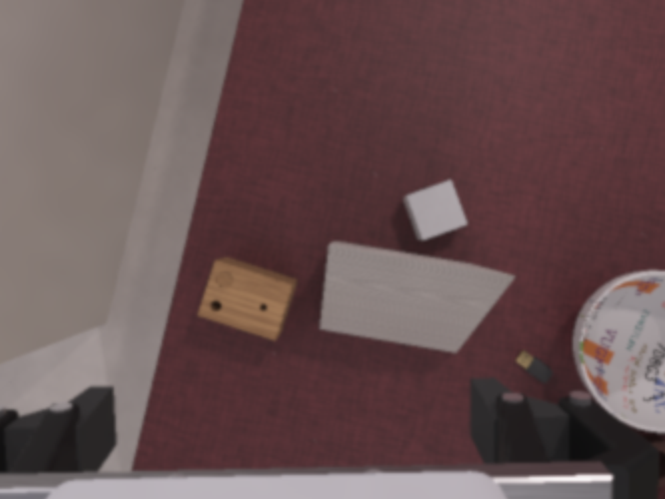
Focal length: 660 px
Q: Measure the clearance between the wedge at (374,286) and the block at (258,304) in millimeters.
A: roughly 28 mm
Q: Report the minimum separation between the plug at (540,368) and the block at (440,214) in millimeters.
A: roughly 128 mm
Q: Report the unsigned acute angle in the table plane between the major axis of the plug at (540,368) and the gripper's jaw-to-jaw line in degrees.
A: roughly 38 degrees
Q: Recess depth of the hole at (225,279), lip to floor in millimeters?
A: roughly 4 mm
